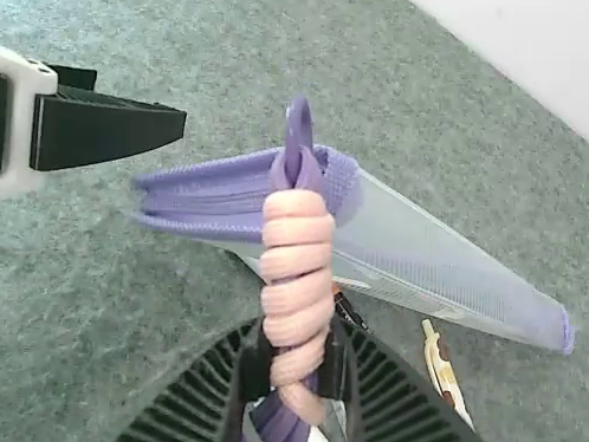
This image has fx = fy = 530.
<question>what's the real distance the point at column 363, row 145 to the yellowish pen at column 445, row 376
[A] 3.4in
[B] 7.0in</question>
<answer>B</answer>
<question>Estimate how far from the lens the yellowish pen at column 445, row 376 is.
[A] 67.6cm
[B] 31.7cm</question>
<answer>B</answer>
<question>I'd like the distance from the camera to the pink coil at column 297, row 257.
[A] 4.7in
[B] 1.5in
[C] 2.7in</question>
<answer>A</answer>
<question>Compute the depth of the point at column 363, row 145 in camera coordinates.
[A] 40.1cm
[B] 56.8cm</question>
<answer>A</answer>
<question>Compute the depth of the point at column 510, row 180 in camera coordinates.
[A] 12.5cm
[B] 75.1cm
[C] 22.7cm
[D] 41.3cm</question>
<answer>D</answer>
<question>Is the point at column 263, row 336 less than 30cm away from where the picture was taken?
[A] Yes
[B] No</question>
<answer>A</answer>
